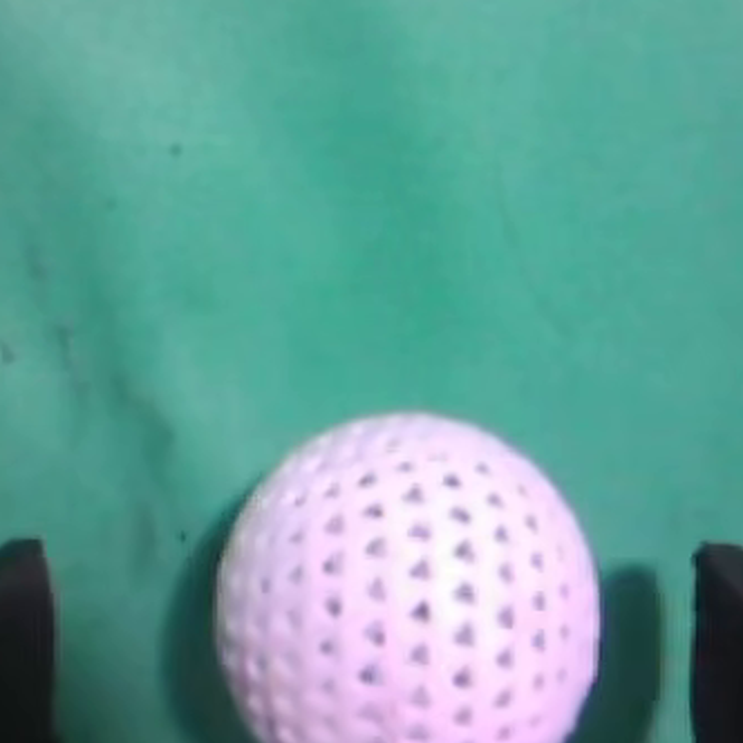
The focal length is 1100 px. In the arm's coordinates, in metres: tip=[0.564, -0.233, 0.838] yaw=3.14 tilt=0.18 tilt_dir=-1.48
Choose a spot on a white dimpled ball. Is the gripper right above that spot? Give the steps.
White dimpled ball: pixel (408, 614)
Going straight down, the gripper lands at: (363, 532)
Gap right in the image ≈ 0.004 m
Gap up in the image ≈ 0.001 m
Image right, in the arm's axes = (cos(yaw), sin(yaw)) = (cos(3.14), sin(3.14)) = (-1.000, 0.002)
Image up, in the arm's axes = (-sin(yaw), cos(yaw)) = (-0.002, -1.000)
Move = gap right * image right + gap up * image up = 0.004 * (-1.000, 0.002) + 0.001 * (-0.002, -1.000) = (-0.004, -0.001) m
Goal = tip + move = (0.564, -0.233) + (-0.004, -0.001) = (0.560, -0.234) m
Distance to move = sqrt((-0.004)^2 + (-0.001)^2) = 0.004 m
Lined up (within 0.02 m)? 0.004 < 0.02, so yes
